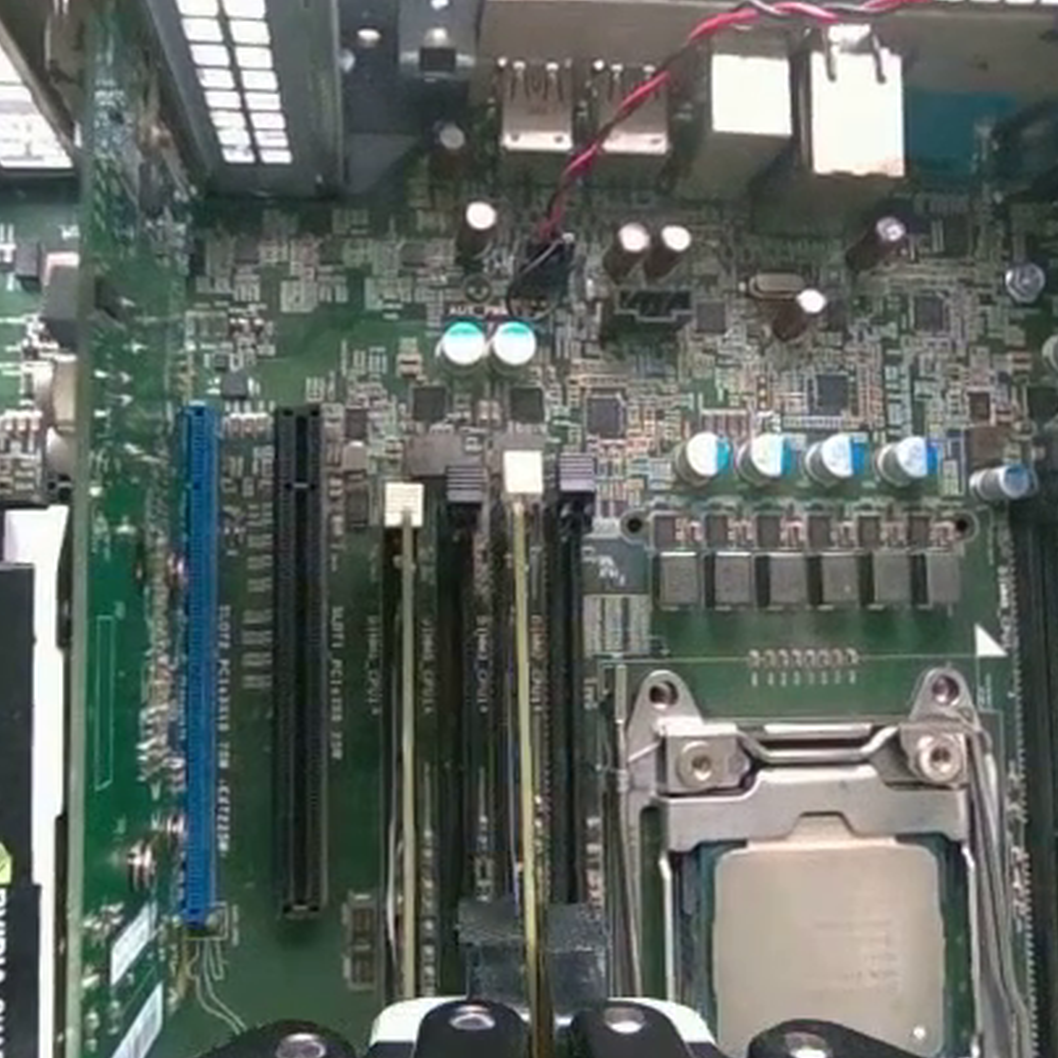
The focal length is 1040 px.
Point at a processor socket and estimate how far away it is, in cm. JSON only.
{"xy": [820, 865], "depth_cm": 19.0}
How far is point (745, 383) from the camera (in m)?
0.20
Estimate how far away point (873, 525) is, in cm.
20.2
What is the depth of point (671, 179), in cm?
19.5
